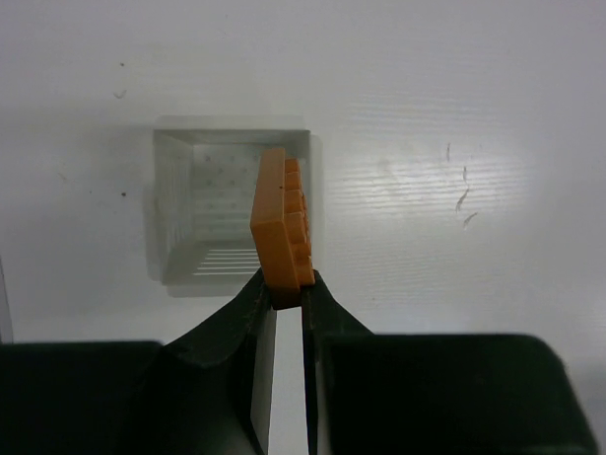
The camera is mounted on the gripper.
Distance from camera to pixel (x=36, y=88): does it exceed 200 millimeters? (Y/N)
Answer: Y
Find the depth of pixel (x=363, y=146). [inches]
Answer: 11.5
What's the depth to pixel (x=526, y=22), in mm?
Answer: 290
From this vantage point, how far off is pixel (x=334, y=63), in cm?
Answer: 28.1
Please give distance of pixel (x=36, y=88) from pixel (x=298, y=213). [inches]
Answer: 9.8
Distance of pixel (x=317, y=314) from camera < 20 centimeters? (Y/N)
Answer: Y
